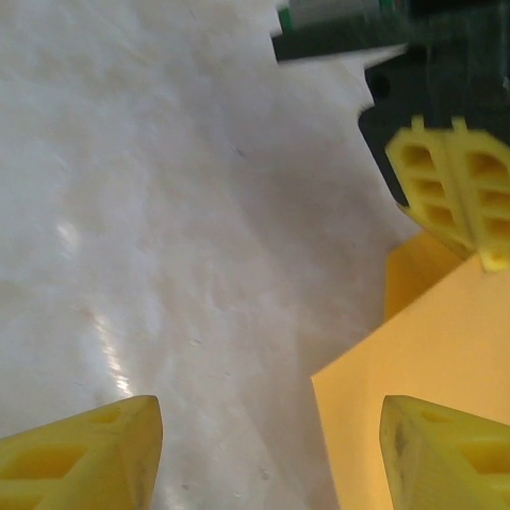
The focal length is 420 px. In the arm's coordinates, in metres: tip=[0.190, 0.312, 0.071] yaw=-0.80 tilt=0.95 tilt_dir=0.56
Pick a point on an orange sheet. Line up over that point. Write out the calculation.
Orange sheet: pixel (486, 345)
Spot straight below the gripper: (222, 437)
Gap right in the image ≈ 0.085 m
Gap up in the image ≈ 0.027 m
Image right, in the arm's axes = (cos(yaw), sin(yaw)) = (cos(-0.80), sin(-0.80)) = (0.697, -0.717)
Image up, in the arm's axes = (-sin(yaw), cos(yaw)) = (0.717, 0.697)
Move = gap right × image right + gap up × image up = 0.085 × (0.697, -0.717) + 0.027 × (0.717, 0.697) = (0.079, -0.042) m
Goal = tip + move = (0.190, 0.312) + (0.079, -0.042) = (0.269, 0.270) m
Distance to move = √(0.079² + (-0.042)²) = 0.089 m
Lined up before moving (within 0.02 m)? 0.089 ≥ 0.02, so no
